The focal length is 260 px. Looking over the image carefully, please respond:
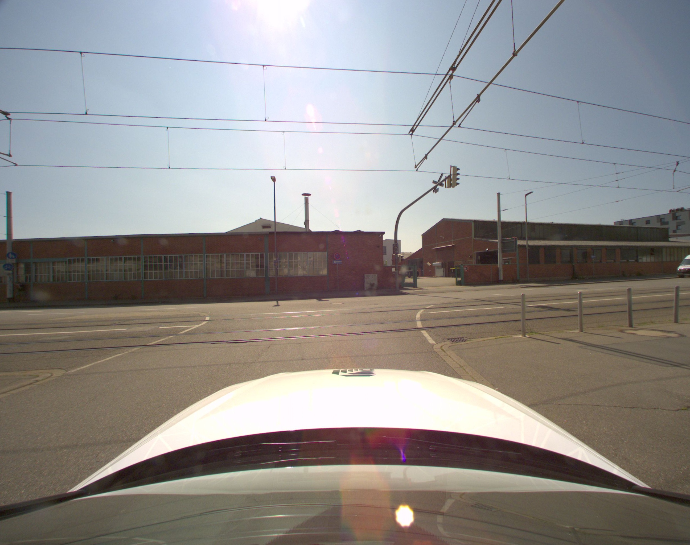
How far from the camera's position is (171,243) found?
21.2 metres

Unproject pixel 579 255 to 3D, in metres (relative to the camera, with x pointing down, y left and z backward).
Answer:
(-1.77, -26.49, -29.72)

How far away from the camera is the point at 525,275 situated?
89.9ft

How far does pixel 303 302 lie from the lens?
15057 mm

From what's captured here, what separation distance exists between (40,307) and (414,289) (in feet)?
94.4

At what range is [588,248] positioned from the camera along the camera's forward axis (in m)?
30.0

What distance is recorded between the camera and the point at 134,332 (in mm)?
7483

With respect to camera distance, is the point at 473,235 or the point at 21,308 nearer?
the point at 21,308

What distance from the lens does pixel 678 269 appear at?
2852 cm

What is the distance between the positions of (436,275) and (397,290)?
21793 mm

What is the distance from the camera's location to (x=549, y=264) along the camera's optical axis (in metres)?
28.3

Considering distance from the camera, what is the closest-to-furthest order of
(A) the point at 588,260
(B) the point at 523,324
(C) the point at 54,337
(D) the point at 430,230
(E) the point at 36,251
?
1. (B) the point at 523,324
2. (C) the point at 54,337
3. (E) the point at 36,251
4. (A) the point at 588,260
5. (D) the point at 430,230

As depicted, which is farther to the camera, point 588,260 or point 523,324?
point 588,260

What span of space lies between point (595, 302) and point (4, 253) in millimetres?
41448

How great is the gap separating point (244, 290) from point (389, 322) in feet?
55.5

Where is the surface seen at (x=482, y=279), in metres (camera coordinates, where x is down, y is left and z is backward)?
(0.81, -13.36, -25.95)

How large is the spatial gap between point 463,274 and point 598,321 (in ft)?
62.0

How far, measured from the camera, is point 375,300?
14.7m

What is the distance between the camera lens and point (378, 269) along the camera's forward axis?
75.9 ft

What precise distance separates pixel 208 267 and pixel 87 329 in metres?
13.6

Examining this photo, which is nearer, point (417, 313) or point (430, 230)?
point (417, 313)

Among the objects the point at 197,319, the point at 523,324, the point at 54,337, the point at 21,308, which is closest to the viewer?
the point at 523,324

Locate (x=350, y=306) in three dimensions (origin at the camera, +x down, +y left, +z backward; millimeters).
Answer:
(1658, -20, -12226)
